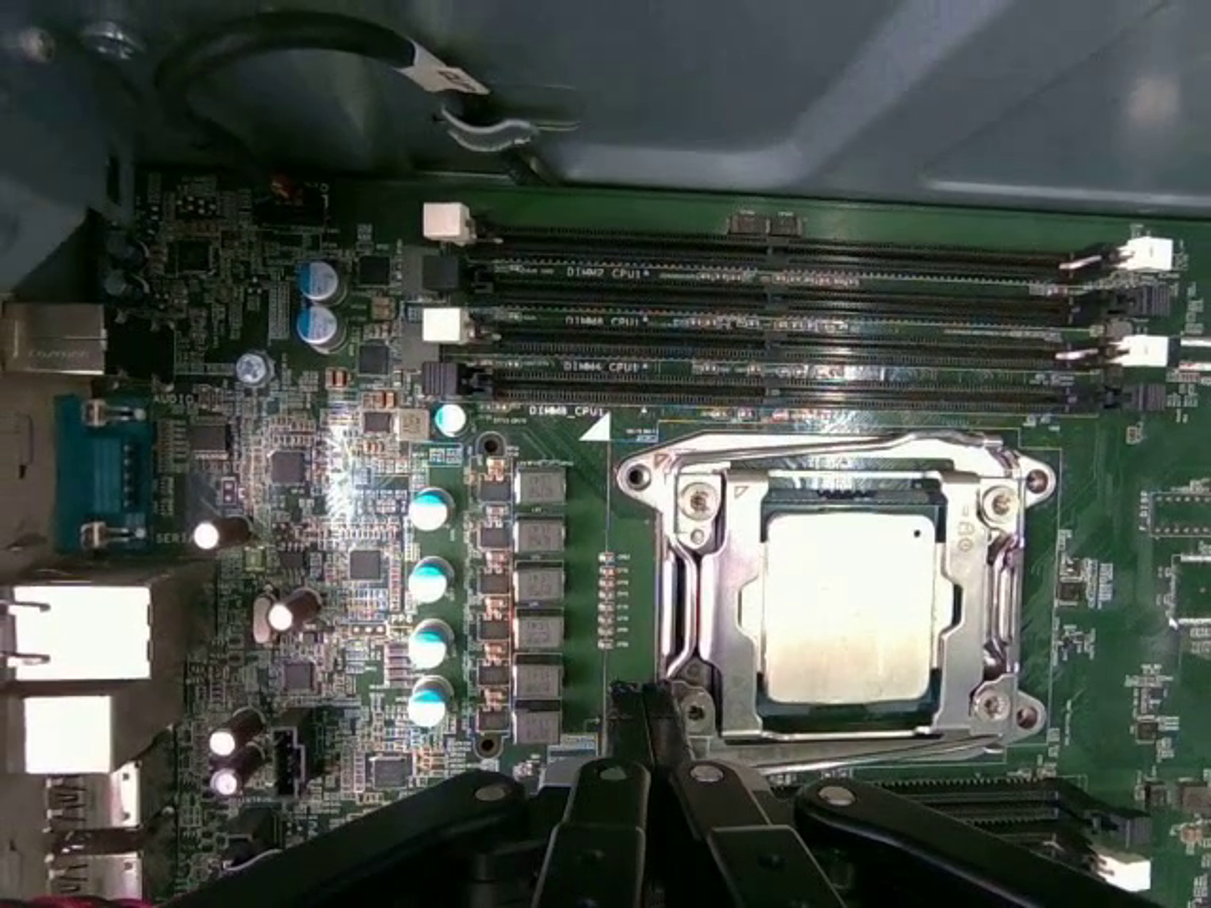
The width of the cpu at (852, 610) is 4.0 centimetres.
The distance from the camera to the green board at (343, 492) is 16.3 centimetres.
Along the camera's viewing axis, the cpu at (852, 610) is 16.6 centimetres out.
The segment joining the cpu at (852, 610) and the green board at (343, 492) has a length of 11.5 centimetres.
